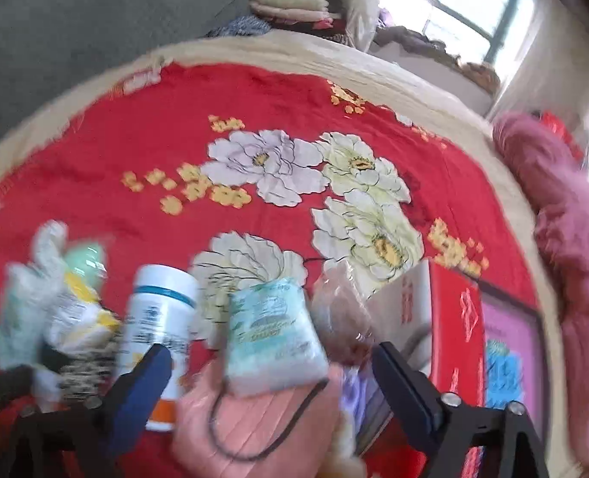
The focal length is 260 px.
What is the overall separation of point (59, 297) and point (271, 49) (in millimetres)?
1000

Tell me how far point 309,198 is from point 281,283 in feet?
0.458

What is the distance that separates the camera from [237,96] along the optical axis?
1.408ft

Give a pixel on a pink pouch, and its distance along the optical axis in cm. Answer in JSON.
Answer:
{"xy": [259, 439], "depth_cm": 10.3}

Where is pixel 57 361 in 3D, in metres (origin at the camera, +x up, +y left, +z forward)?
(-0.075, 0.155, 0.104)

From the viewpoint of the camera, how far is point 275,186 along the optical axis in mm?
295

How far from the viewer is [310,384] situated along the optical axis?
12.8 cm

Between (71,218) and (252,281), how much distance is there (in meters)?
0.206

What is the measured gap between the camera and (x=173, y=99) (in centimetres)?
39.1

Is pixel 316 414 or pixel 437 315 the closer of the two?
pixel 316 414

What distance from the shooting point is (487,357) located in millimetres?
217

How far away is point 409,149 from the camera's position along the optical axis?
44.8 cm

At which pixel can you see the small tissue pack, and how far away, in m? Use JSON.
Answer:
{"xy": [274, 336], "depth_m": 0.136}

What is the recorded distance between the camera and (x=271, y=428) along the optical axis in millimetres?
109

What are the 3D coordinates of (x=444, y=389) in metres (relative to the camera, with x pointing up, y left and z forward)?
(-0.077, -0.084, 0.108)

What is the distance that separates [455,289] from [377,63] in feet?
4.620

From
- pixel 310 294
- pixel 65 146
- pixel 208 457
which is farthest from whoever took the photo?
pixel 65 146

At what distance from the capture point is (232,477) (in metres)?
0.083

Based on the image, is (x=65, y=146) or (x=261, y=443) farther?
(x=65, y=146)
